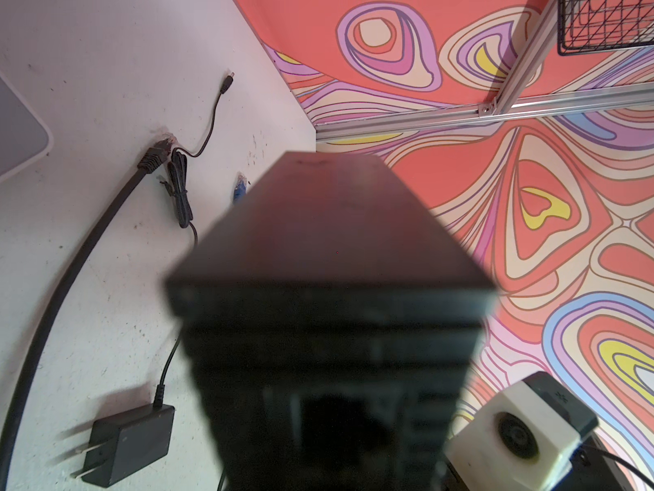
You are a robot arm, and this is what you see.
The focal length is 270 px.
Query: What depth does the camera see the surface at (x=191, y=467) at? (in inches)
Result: 11.3 inches
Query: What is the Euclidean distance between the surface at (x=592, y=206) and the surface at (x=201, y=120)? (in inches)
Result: 30.8 inches
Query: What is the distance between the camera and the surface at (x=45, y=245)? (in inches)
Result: 6.7 inches
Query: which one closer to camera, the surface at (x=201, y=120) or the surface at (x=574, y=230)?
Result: the surface at (x=201, y=120)
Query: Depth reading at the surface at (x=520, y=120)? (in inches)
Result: 25.8 inches
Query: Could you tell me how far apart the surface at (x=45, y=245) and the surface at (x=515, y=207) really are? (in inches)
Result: 30.6 inches
